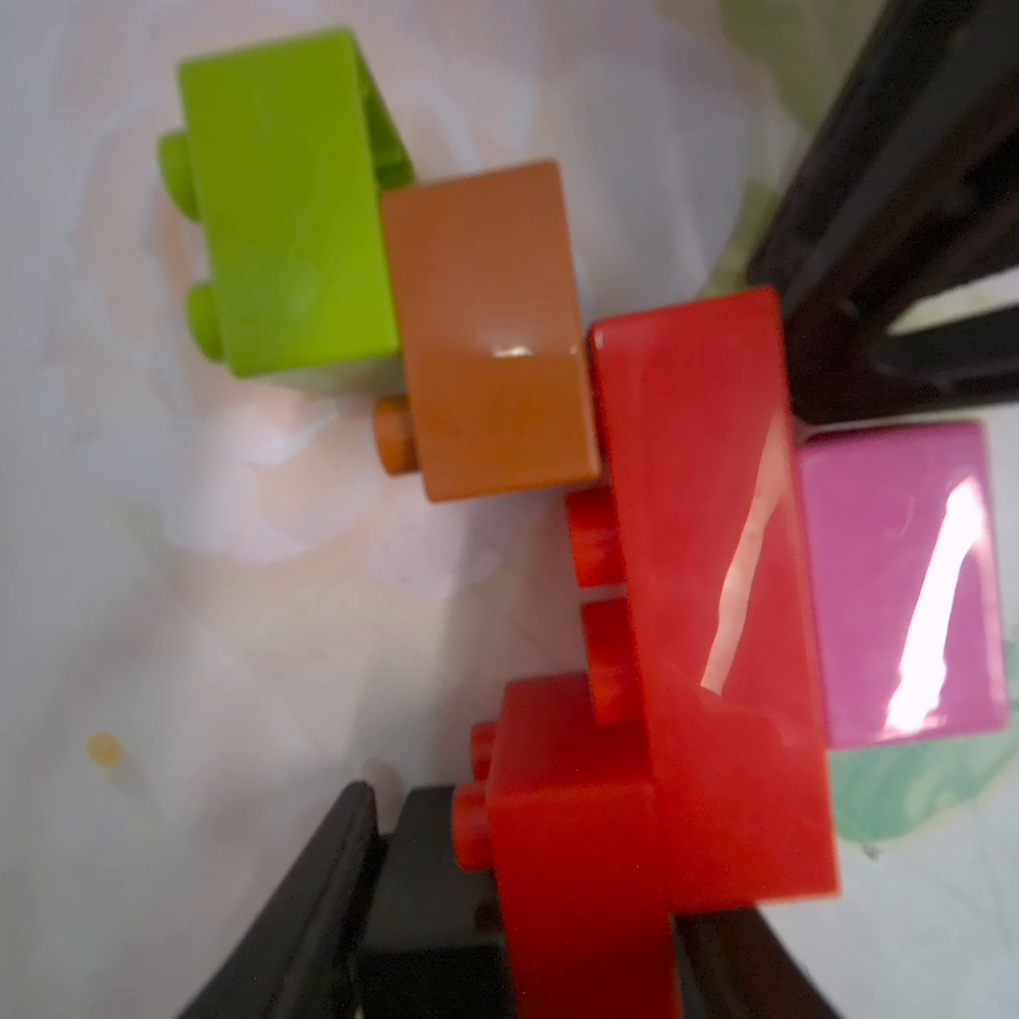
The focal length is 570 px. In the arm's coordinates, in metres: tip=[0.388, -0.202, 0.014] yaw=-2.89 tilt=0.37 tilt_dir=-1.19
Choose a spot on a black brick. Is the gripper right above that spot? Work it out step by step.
Black brick: at (423, 892)
Where the gripper would land: (514, 816)
Offset right in the picture: about -0.011 m
Offset up in the picture: about 0.001 m
Picture right, in the arm's axes = (cos(yaw), sin(yaw)) = (cos(-2.89), sin(-2.89)) = (-0.969, -0.249)
Picture up, in the arm's axes = (-sin(yaw), cos(yaw)) = (0.249, -0.969)
Move = offset right * picture right + offset up * picture up = -0.011 * (-0.969, -0.249) + 0.001 * (0.249, -0.969) = (0.011, 0.002) m
Target = tip + move = (0.388, -0.202) + (0.011, 0.002) = (0.399, -0.200) m
Length of the move = sqrt(0.011^2 + 0.002^2) = 0.011 m
Lined up (within 0.02 m)? 0.011 < 0.02, so yes
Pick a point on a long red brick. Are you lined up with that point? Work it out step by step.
Long red brick: at (714, 706)
Where the gripper would land: (514, 816)
Offset right in the picture: about 0.025 m
Offset up in the picture: about 0.030 m
Picture right, in the arm's axes = (cos(yaw), sin(yaw)) = (cos(-2.89), sin(-2.89)) = (-0.969, -0.249)
Picture up, in the arm's axes = (-sin(yaw), cos(yaw)) = (0.249, -0.969)
Move = offset right * picture right + offset up * picture up = 0.025 * (-0.969, -0.249) + 0.030 * (0.249, -0.969) = (-0.017, -0.035) m
Target = tip + move = (0.388, -0.202) + (-0.017, -0.035) = (0.371, -0.237) m
Length of the move = sqrt((-0.017)^2 + (-0.035)^2) = 0.039 m
Lined up (within 0.02 m)? 0.039 >= 0.02, so no
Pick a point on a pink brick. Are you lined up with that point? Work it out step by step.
Pink brick: at (899, 582)
Where the gripper would land: (514, 816)
Offset right in the picture: about 0.047 m
Offset up in the picture: about 0.043 m
Picture right, in the arm's axes = (cos(yaw), sin(yaw)) = (cos(-2.89), sin(-2.89)) = (-0.969, -0.249)
Picture up, in the arm's axes = (-sin(yaw), cos(yaw)) = (0.249, -0.969)
Move = offset right * picture right + offset up * picture up = 0.047 * (-0.969, -0.249) + 0.043 * (0.249, -0.969) = (-0.035, -0.053) m
Target = tip + move = (0.388, -0.202) + (-0.035, -0.053) = (0.353, -0.255) m
Length of the move = sqrt((-0.035)^2 + (-0.053)^2) = 0.064 m
Lined up (within 0.02 m)? 0.064 >= 0.02, so no
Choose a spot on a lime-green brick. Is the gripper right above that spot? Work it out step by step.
Lime-green brick: at (291, 205)
Where the gripper would land: (514, 816)
Offset right in the picture: about -0.025 m
Offset up in the picture: about 0.085 m
Picture right, in the arm's axes = (cos(yaw), sin(yaw)) = (cos(-2.89), sin(-2.89)) = (-0.969, -0.249)
Picture up, in the arm's axes = (-sin(yaw), cos(yaw)) = (0.249, -0.969)
Move = offset right * picture right + offset up * picture up = -0.025 * (-0.969, -0.249) + 0.085 * (0.249, -0.969) = (0.045, -0.076) m
Target = tip + move = (0.388, -0.202) + (0.045, -0.076) = (0.433, -0.278) m
Length of the move = sqrt(0.045^2 + (-0.076)^2) = 0.088 m
Lined up (within 0.02 m)? 0.088 >= 0.02, so no
